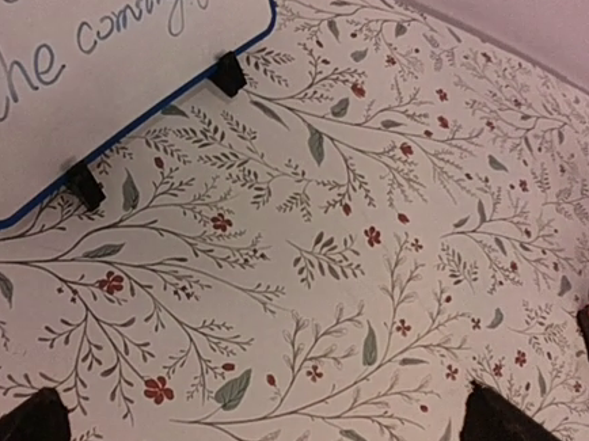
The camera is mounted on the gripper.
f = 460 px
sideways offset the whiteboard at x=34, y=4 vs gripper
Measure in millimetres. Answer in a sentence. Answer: In the left-right direction, the whiteboard at x=34, y=4 is displaced from the claw by 137 millimetres to the left.
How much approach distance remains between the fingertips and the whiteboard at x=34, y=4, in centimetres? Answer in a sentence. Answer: The remaining forward travel before the fingers are even with the whiteboard at x=34, y=4 is 19.7 centimetres.
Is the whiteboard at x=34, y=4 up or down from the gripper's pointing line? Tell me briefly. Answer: Move up.
